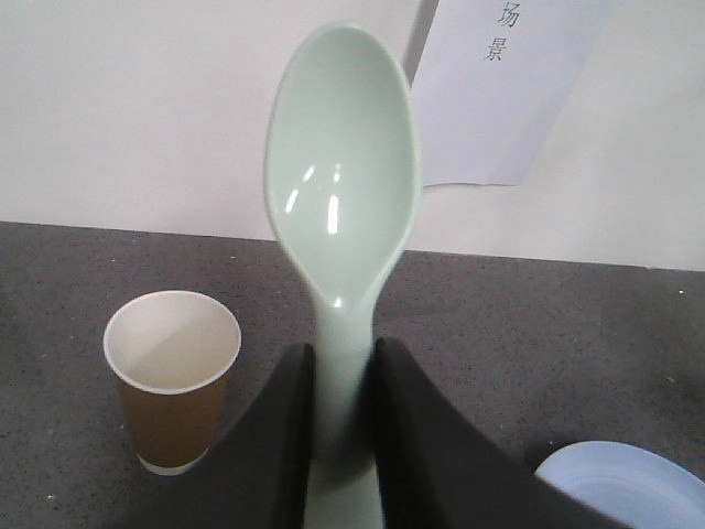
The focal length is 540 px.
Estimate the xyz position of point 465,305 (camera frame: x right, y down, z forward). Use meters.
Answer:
(0.149, 0.077, 0.649)

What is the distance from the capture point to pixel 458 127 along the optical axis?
1.869ft

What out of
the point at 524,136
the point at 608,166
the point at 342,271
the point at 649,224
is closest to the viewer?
the point at 342,271

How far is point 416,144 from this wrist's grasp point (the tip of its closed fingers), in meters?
0.058

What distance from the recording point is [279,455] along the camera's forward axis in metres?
0.075

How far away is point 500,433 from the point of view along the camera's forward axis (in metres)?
0.518

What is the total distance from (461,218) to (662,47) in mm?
277

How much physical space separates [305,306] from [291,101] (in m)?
0.483

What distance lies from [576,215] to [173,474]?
55.9 cm

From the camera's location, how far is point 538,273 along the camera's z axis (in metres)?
0.722

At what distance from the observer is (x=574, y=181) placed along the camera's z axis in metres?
0.671

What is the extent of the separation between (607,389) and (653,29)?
0.376m

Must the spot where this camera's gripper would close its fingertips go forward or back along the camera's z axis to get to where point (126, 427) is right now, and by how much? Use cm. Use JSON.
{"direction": "forward", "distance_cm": 33.4}

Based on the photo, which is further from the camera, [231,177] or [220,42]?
[231,177]

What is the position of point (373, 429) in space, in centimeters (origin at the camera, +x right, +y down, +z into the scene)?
(0.7, 3.8, 11.2)

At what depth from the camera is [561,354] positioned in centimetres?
61.6

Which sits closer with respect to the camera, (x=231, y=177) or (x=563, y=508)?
(x=563, y=508)

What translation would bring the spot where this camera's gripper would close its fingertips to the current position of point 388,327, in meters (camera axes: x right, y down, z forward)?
(0.053, 0.065, 0.476)

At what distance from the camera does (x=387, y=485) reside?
9.9 centimetres

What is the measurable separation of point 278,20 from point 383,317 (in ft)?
1.069

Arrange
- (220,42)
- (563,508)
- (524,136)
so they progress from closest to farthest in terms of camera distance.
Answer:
(563,508) → (220,42) → (524,136)

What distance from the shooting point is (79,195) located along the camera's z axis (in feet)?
1.984

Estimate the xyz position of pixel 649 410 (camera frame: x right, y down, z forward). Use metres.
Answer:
(0.323, 0.177, 0.575)

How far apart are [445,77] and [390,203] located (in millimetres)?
436

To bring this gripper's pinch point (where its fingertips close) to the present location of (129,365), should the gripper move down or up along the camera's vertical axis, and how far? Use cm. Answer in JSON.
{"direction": "down", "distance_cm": 5.8}

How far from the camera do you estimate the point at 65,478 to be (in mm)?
413

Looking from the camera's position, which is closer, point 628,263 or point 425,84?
point 425,84
